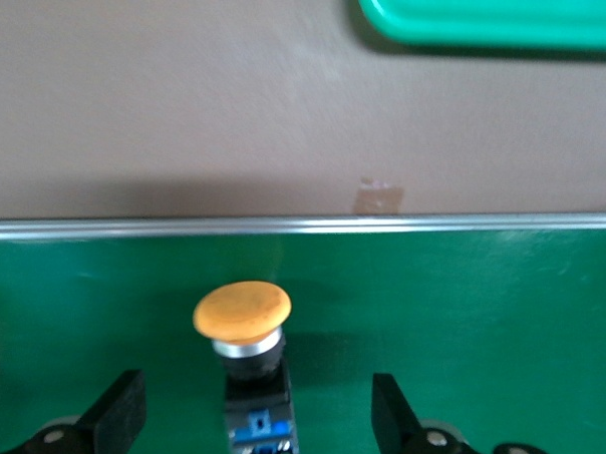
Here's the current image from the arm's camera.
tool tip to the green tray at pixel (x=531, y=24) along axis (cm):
6.7
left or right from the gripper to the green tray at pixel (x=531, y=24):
right
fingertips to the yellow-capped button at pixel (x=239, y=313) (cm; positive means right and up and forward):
[-0.9, 3.0, 0.3]
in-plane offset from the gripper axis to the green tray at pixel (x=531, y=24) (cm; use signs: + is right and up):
[14.5, 17.3]
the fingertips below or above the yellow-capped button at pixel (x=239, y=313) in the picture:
below
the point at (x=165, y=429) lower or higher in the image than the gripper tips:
lower
